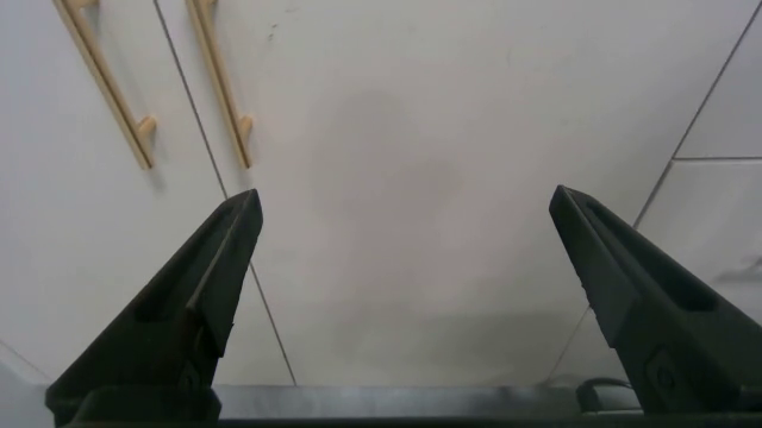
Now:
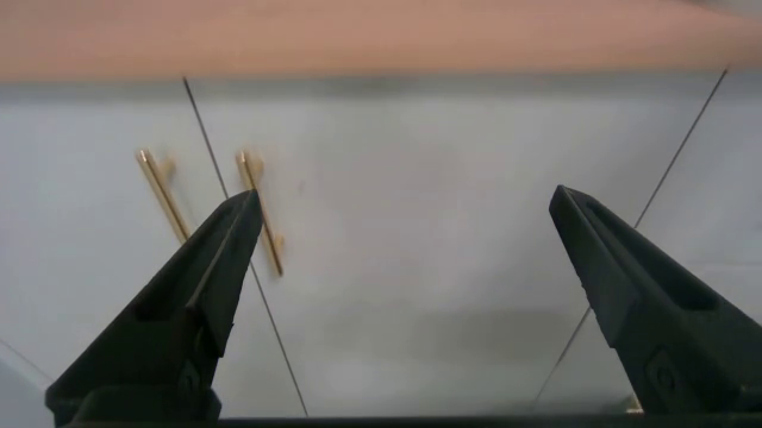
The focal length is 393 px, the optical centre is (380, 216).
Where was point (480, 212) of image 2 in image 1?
[495, 165]
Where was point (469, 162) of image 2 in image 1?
[483, 98]
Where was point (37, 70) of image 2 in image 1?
out of view
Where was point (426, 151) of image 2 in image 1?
[433, 83]
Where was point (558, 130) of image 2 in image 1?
[590, 53]
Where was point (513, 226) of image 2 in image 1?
[533, 184]
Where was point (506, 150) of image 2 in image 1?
[527, 81]
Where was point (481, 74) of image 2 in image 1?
out of view
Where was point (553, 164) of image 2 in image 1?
[581, 101]
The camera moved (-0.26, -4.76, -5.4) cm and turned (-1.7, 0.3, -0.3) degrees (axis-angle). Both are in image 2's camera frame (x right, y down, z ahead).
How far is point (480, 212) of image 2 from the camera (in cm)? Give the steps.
In image 1: (495, 165)
Lens distortion: small
With the camera's turn undone = (495, 165) rotated by (1.7, -0.3, 0.3) degrees = (494, 154)
Disparity in y = 154 - 212 = -58 px
Pixels from centre = 154 - 216 = -62 px
Depth = (focal length × move down - pixels from centre × move ahead) / disparity = (393 × (-4.76) - (-62) × (-5.4)) / (-58) = (-1870.68 - 334.8) / (-58) = -2205.48 / (-58) = 38.0 cm
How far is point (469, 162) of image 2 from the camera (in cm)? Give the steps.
In image 1: (483, 98)
Lens distortion: small
With the camera's turn undone = (483, 98) rotated by (1.7, -0.3, 0.3) degrees = (482, 86)
Disparity in y = 86 - 162 = -76 px
Pixels from centre = 86 - 216 = -130 px
Depth = (focal length × move down - pixels from centre × move ahead) / disparity = (393 × (-4.76) - (-130) × (-5.4)) / (-76) = (-1870.68 - 702) / (-76) = -2572.68 / (-76) = 33.9 cm
